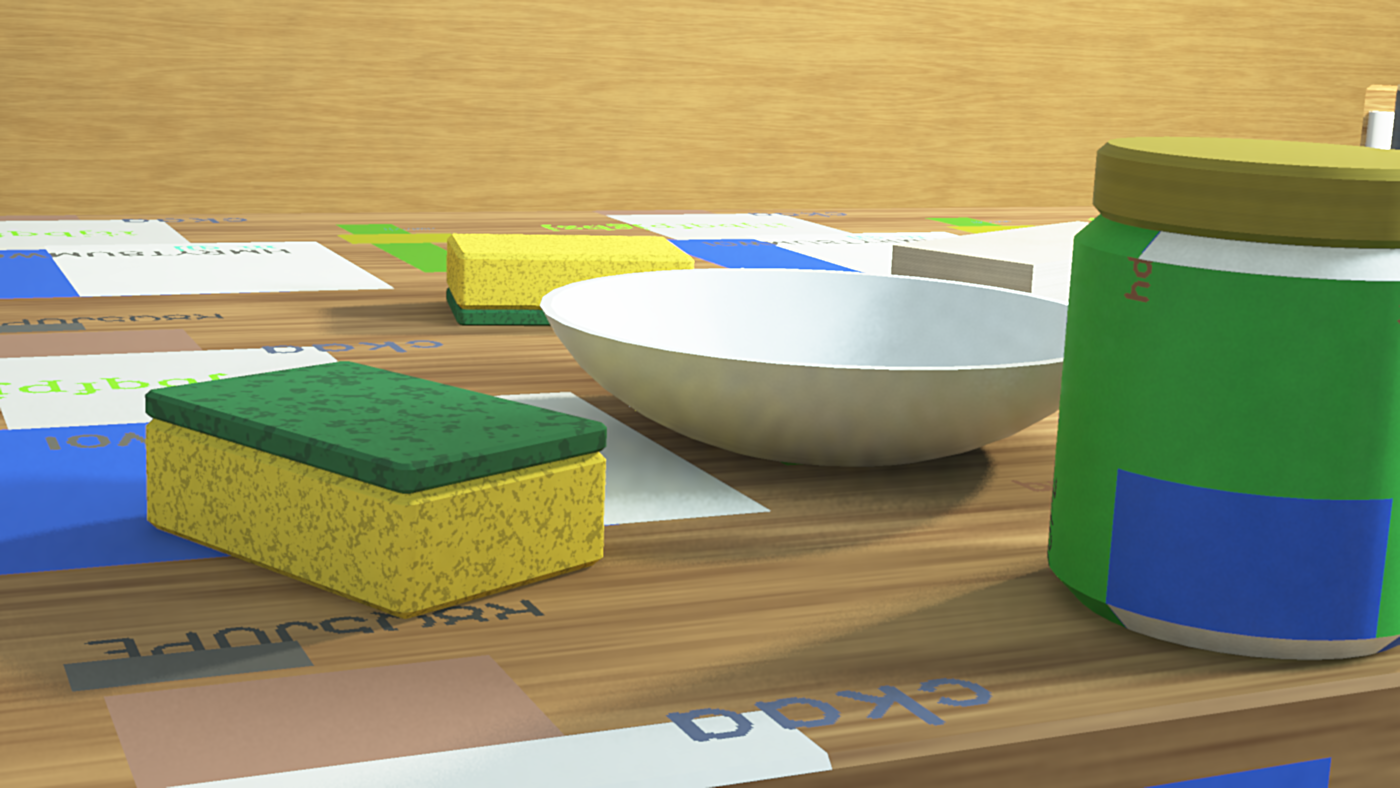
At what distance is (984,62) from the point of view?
341.5 cm

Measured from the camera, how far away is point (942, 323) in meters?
0.594

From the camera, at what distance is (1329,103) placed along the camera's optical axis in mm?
3670

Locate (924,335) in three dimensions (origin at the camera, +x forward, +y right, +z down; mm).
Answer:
(594, 71, -18)

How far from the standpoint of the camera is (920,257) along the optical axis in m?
0.669

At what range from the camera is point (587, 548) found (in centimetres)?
40.3

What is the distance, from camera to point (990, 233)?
721 mm

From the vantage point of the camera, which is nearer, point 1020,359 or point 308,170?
point 1020,359

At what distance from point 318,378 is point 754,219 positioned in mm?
637

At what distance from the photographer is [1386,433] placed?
1.160ft

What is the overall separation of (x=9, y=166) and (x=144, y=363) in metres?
2.511

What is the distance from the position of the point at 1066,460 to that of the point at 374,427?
0.143 meters

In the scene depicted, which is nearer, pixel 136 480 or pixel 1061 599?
pixel 1061 599

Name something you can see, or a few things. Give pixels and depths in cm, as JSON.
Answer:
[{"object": "bowl", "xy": [819, 332], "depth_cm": 60.1}]

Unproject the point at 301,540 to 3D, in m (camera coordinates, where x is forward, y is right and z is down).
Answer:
(0.383, -0.081, 0.030)

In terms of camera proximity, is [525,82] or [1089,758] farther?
[525,82]

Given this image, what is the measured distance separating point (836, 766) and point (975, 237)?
1.382ft

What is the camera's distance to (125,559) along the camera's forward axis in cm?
39.8
